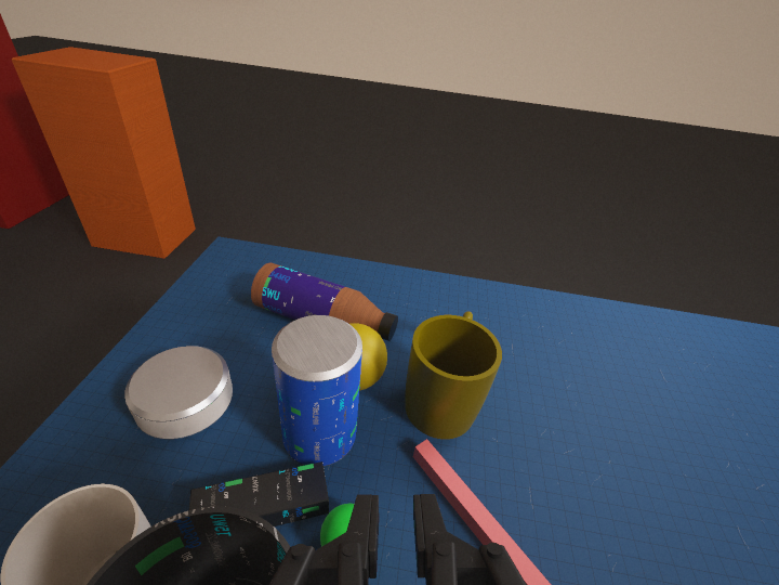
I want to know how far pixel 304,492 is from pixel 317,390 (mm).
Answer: 90 mm
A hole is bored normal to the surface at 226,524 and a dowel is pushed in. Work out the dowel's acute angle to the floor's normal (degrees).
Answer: 87°
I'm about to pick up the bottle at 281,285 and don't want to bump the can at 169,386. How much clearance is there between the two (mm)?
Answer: 86 mm
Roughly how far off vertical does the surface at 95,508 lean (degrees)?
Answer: 1°
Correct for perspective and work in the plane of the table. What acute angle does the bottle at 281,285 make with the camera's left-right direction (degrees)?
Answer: 21°
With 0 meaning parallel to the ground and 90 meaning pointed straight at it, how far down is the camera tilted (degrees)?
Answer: 39°
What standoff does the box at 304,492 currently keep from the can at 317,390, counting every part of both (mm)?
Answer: 6 mm
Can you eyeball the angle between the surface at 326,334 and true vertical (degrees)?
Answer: 90°
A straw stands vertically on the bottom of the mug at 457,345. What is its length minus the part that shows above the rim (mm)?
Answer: 86 mm
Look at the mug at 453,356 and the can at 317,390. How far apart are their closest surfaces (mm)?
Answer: 49 mm
